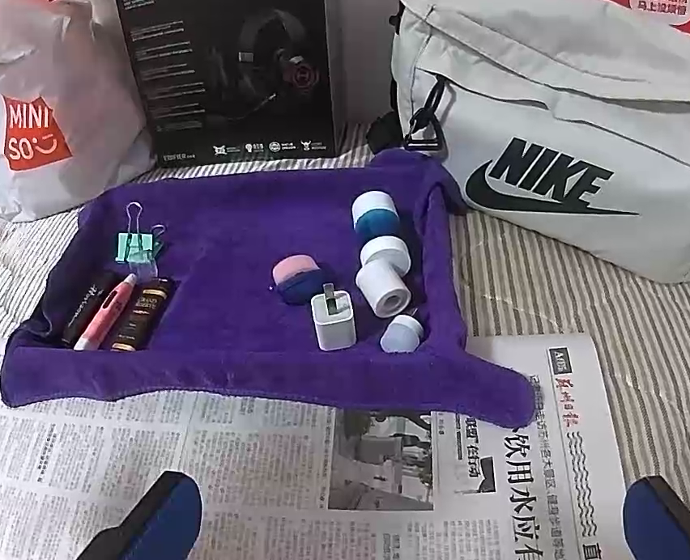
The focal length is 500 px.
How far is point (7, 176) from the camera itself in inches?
18.38

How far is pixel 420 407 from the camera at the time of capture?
30.0 centimetres

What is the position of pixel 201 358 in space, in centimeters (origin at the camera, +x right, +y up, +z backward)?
(-9.2, -4.8, -30.5)

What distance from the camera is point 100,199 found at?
1.513ft

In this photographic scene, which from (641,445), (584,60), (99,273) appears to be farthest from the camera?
(99,273)

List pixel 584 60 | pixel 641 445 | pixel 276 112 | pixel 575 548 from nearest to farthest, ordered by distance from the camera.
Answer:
pixel 575 548 → pixel 641 445 → pixel 584 60 → pixel 276 112

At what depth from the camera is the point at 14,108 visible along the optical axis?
1.364ft

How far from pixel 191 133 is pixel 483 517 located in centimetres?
47.4

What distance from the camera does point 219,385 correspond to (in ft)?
1.036

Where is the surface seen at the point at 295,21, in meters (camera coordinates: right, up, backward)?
(-0.053, 0.243, -0.423)

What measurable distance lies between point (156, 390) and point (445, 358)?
0.202m

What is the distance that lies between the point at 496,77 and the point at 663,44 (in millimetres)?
146

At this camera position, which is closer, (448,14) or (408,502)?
(408,502)

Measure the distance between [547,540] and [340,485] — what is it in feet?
0.408

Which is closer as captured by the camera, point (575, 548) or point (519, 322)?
point (575, 548)

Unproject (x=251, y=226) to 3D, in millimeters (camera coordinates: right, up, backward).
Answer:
(-86, 50, -448)

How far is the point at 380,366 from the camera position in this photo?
0.288m

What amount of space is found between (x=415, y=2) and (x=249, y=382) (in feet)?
1.045

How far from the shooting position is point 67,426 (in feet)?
1.052

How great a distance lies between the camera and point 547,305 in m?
0.355

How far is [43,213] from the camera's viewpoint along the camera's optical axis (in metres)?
0.517

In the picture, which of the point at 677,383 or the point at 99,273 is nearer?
the point at 677,383

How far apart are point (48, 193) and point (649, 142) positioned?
1.920ft
